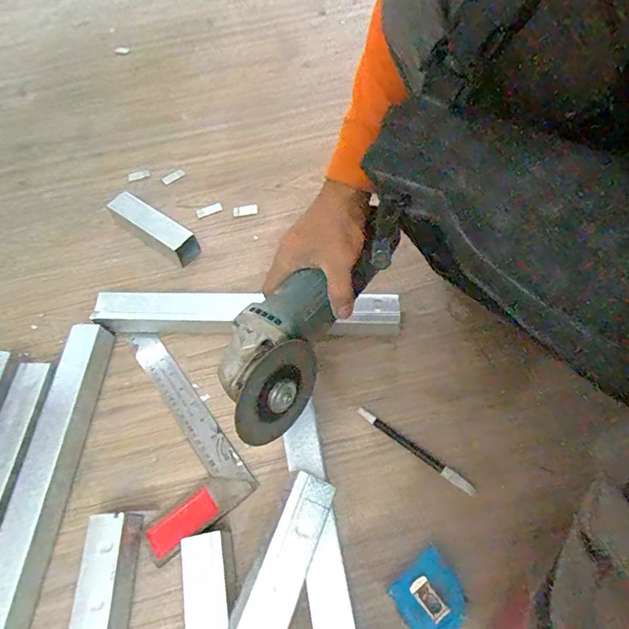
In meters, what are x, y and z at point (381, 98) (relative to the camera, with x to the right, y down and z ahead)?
(0.059, -0.192, 0.402)

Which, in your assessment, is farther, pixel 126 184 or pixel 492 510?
pixel 126 184

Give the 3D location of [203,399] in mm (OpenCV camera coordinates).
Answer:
(-131, 100, 533)

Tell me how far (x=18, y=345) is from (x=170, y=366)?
0.695 feet

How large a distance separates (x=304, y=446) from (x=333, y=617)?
0.15 meters

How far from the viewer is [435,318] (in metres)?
0.56

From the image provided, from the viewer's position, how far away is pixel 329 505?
1.311 ft

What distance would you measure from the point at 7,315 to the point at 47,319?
0.06 metres

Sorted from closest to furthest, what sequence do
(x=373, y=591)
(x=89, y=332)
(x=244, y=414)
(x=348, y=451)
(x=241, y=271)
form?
(x=244, y=414) < (x=373, y=591) < (x=348, y=451) < (x=89, y=332) < (x=241, y=271)

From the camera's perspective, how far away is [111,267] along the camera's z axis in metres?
0.64

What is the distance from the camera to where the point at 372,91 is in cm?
40.1

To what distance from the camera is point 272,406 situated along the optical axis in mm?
365

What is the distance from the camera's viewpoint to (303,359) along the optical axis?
376 mm

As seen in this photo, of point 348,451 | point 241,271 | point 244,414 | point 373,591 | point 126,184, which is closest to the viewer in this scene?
point 244,414

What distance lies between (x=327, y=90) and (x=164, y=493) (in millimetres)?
667

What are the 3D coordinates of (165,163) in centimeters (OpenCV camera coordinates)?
(-23.9, -24.2, 72.3)

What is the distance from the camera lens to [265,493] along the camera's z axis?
474 mm

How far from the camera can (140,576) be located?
0.45 meters

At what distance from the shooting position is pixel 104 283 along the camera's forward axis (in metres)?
0.63

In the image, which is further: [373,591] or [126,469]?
[126,469]

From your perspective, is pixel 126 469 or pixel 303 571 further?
pixel 126 469

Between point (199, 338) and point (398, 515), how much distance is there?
1.021ft

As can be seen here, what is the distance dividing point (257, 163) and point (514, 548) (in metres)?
0.61
